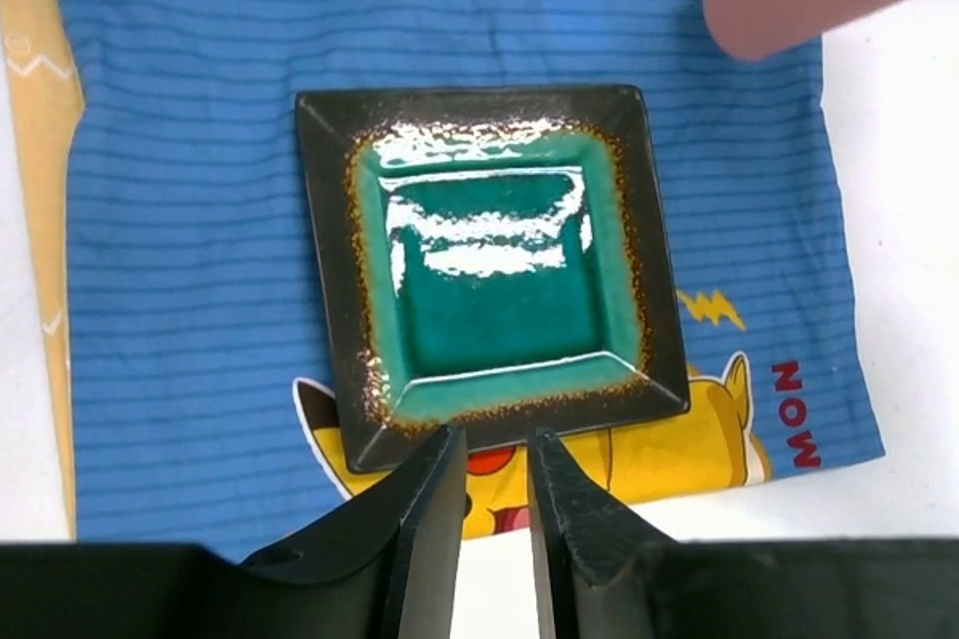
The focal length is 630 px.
Operator: Is the square plate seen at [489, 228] within a radius of 10 cm around the gripper fingertips? (yes/no)
Robot: No
